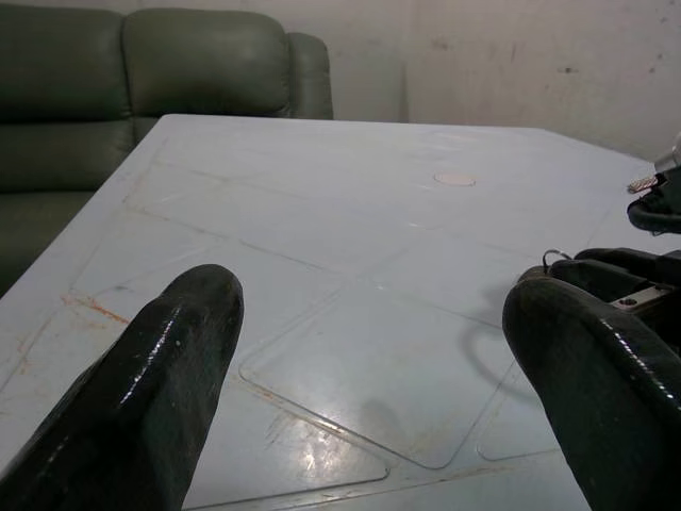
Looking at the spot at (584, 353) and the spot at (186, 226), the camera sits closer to the spot at (584, 353).
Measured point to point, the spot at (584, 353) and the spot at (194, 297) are 0.071 meters apart.
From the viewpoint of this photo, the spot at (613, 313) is 0.075 meters away.
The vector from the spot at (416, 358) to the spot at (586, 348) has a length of 0.158 meters.
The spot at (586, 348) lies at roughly 0.073 meters from the camera.
